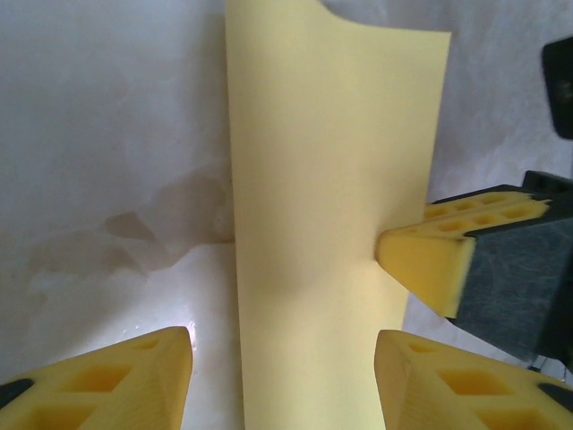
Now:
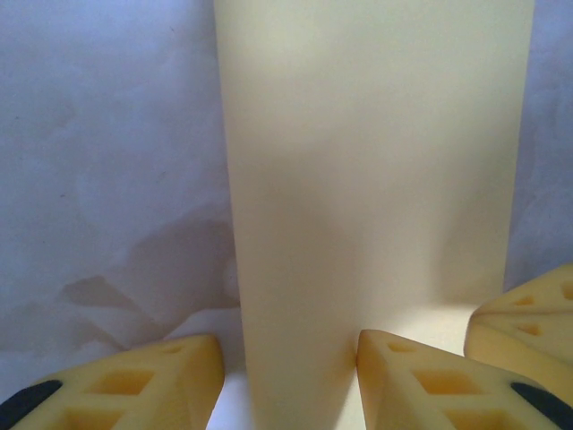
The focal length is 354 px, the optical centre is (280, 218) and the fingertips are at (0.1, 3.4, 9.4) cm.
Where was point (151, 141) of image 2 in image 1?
[175, 116]
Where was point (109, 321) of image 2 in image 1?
[136, 249]
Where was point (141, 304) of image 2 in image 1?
[159, 237]
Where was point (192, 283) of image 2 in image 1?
[194, 223]
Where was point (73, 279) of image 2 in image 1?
[114, 213]
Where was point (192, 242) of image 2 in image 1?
[196, 192]
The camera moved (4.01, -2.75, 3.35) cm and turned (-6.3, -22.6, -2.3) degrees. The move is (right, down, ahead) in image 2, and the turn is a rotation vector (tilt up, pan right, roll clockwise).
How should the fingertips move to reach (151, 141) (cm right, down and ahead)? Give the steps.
Same point in image 1: (175, 116)
Lens distortion: small
With the camera's turn undone = (175, 116) rotated by (6.3, 22.6, 2.3) degrees = (322, 75)
Parallax in x = 322 - 151 = 171 px
Pixels from centre = 322 - 280 = 42 px
Depth = (focal length * move right - pixels from centre * move ahead) / parallax = (354 * 4.01 - 42 * 3.35) / 171 = (1419.54 - 140.7) / 171 = 1278.84 / 171 = 7.5 cm
Right of the camera = (x - centre x) * depth / focal length = (151 - 280) * 7.5 / 354 = -2.7 cm
Down from the camera = (y - centre y) * depth / focal length = (141 - 218) * 7.5 / 354 = -1.6 cm
From the fingertips = (right, down, depth) - fingertips = (-2.7, -1.6, 7.5) - (0.1, 3.4, 9.4) = (-2.8, -5.0, -1.9) cm
Would the fingertips close on that exact spot? no
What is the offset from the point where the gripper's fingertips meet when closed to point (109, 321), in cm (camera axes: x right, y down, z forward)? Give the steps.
Same point in image 1: (136, 249)
Lens distortion: small
With the camera's turn undone = (136, 249) rotated by (6.3, 22.6, 2.3) degrees = (283, 206)
Parallax in x = 283 - 109 = 174 px
Pixels from centre = 283 - 280 = 3 px
Depth = (focal length * move right - pixels from centre * move ahead) / parallax = (354 * 4.01 - 3 * 3.35) / 174 = (1419.54 - 10.05) / 174 = 1409.49 / 174 = 8.1 cm
Right of the camera = (x - centre x) * depth / focal length = (109 - 280) * 8.1 / 354 = -3.9 cm
Down from the camera = (y - centre y) * depth / focal length = (321 - 218) * 8.1 / 354 = 2.4 cm
From the fingertips = (right, down, depth) - fingertips = (-3.9, 2.4, 8.1) - (0.1, 3.4, 9.4) = (-4.0, -1.0, -1.3) cm
Would the fingertips close on that exact spot? maybe
